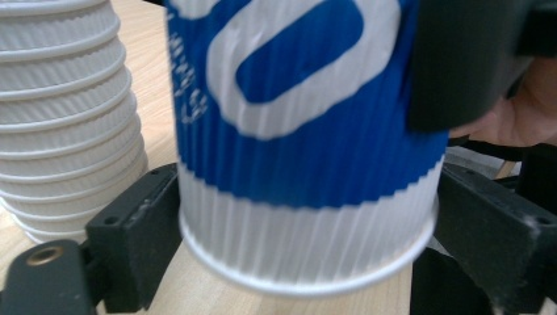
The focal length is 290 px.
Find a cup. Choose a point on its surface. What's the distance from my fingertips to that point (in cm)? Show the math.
Where the fingertips would meet: pixel (303, 176), depth ≈ 11.4 cm
Cup: pixel (310, 172), depth ≈ 5.0 cm
Forward = object depth - fingertip depth = 5.0 - 11.4 = -6.4 cm
Right of the fingertips ≈ -0.4 cm
Down from the fingertips ≈ -0.5 cm
Total distance = √(forward² + right² + down²) = √((-6.4)² + (-0.4)² + (-0.5)²) = 6.4 cm
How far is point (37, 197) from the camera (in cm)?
14.2
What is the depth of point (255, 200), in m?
0.055
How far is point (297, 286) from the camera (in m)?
0.067
